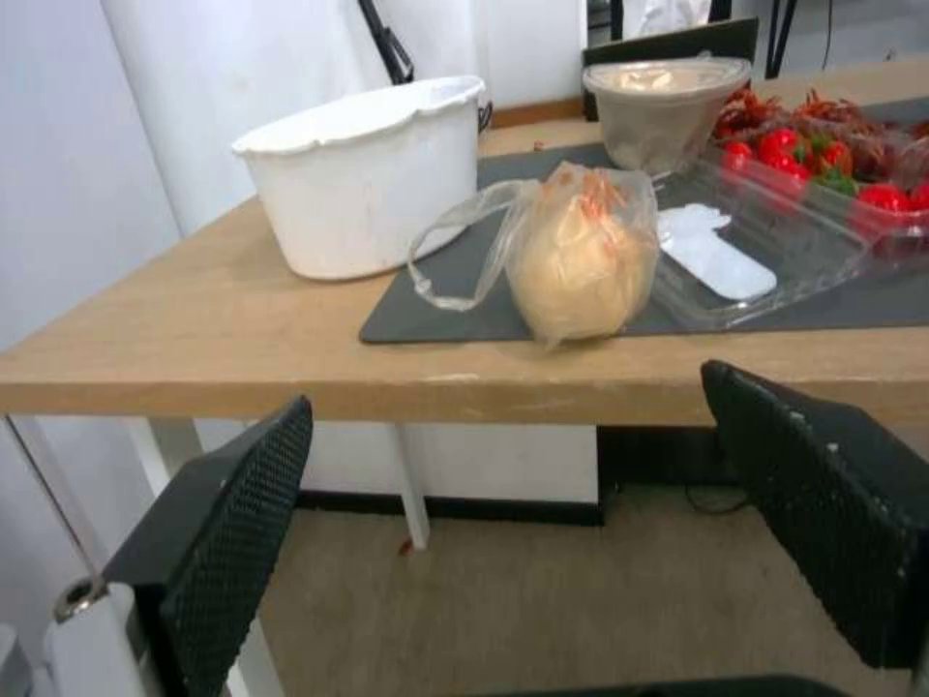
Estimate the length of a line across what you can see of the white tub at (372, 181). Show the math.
Real size ≈ 18.4 cm
Edges: (268, 216), (477, 147)
Size in the image = √((477 − 268)² + (216 − 147)²) = 220 px
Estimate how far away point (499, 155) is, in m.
0.641
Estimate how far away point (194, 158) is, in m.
1.034
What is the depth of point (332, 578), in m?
1.089
